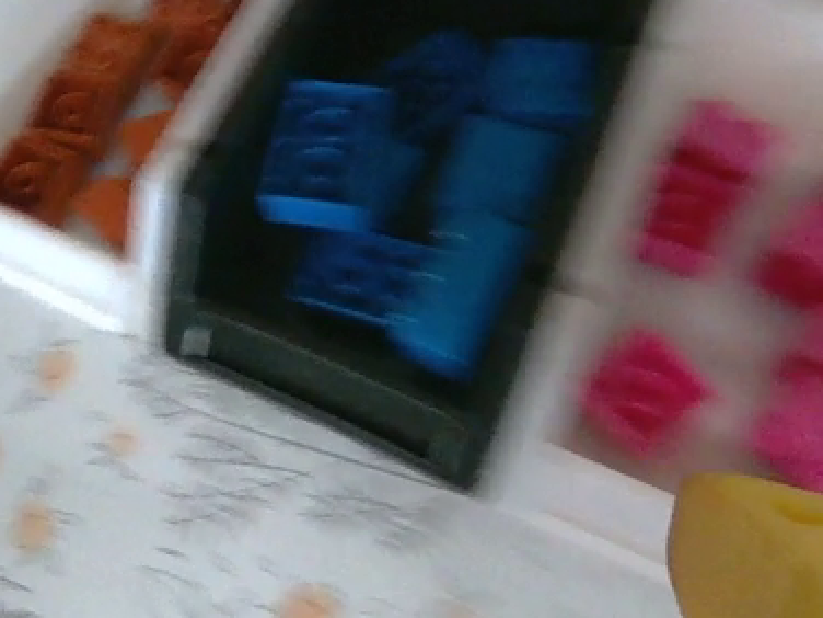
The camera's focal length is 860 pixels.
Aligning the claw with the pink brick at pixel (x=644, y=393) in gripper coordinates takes 105mm right and 103mm down.
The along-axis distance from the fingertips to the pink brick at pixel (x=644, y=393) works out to 153mm.
